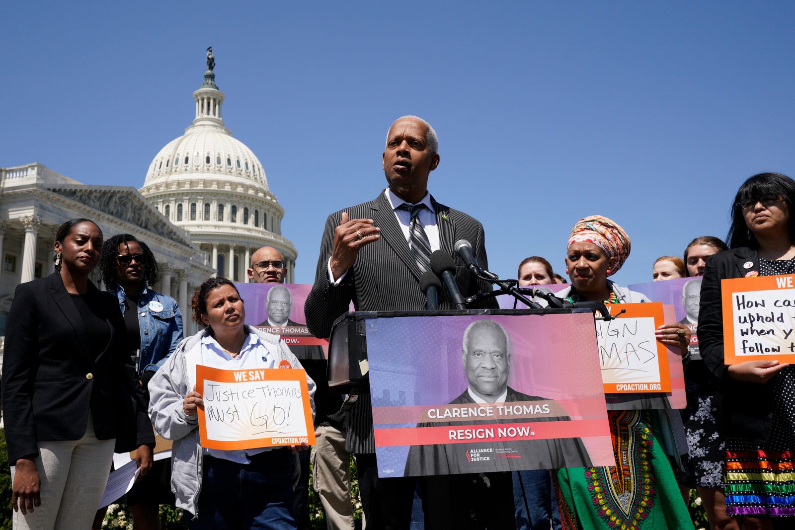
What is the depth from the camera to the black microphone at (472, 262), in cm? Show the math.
Opposite edges: (457, 241), (492, 281)
Real size parallel to the image plane ≈ 17.2 cm
Size in the image = √((492 − 457)² + (281 − 241)²) = 53 px
Focal length ≈ 720 px
Depth = focal length × real size / size in the image = 720 × 17.2 / 53 = 233.7 cm
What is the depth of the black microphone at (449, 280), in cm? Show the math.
Opposite edges: (432, 253), (465, 308)
Real size parallel to the image plane ≈ 19.8 cm
Size in the image = √((465 − 432)² + (308 − 253)²) = 64 px
Depth = focal length × real size / size in the image = 720 × 19.8 / 64 = 222.8 cm
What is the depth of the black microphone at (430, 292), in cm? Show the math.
Opposite edges: (426, 271), (437, 309)
Real size parallel to the image plane ≈ 11.9 cm
Size in the image = √((437 − 426)² + (309 − 271)²) = 40 px
Depth = focal length × real size / size in the image = 720 × 11.9 / 40 = 214.2 cm
